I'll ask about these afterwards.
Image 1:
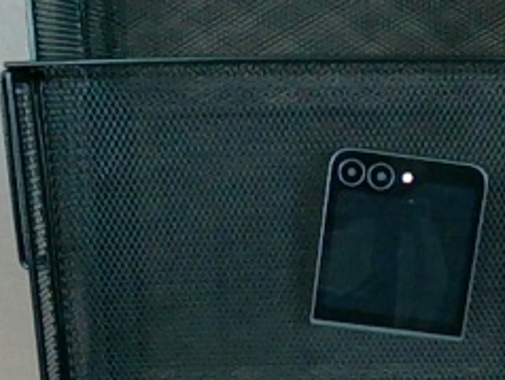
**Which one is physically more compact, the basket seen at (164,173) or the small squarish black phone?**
The small squarish black phone.

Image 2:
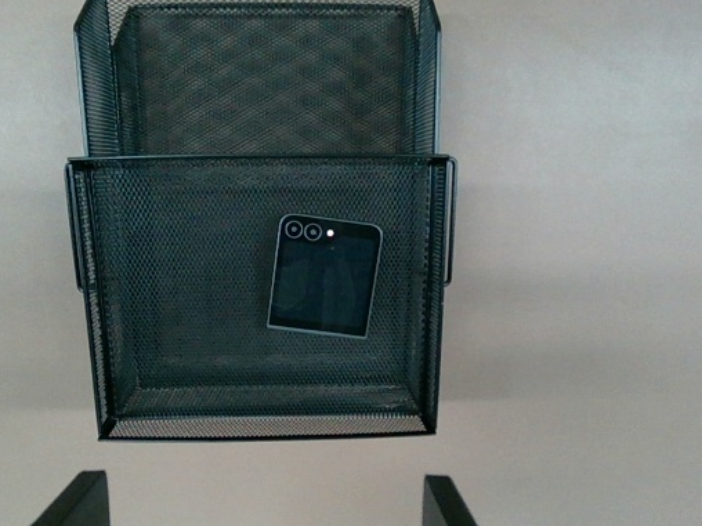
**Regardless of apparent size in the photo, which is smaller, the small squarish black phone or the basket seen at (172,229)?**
The small squarish black phone.

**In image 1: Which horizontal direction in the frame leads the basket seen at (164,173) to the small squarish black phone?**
Right.

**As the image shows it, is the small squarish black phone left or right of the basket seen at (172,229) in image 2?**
Right.

